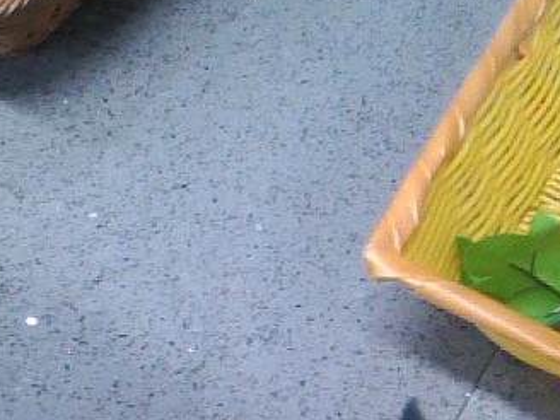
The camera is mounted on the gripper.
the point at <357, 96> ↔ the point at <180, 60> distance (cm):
9.9
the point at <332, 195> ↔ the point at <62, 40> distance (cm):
18.4
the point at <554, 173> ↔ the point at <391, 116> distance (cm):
8.5
